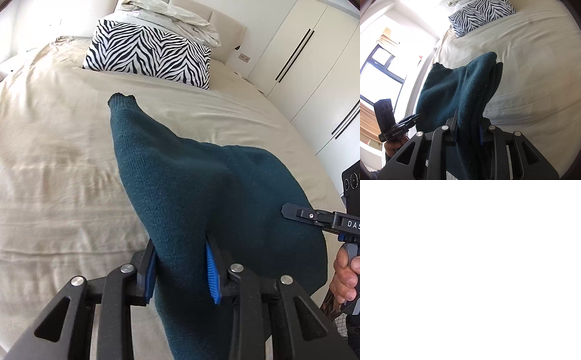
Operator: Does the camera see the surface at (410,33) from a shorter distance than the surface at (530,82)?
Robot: No.
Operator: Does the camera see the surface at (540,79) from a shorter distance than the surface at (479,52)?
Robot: Yes.
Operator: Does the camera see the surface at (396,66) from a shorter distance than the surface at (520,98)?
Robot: No.
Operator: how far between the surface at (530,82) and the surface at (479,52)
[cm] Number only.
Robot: 28.7
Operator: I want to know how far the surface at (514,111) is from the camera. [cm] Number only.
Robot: 18.6
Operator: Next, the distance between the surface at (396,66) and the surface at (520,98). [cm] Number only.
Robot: 279.4
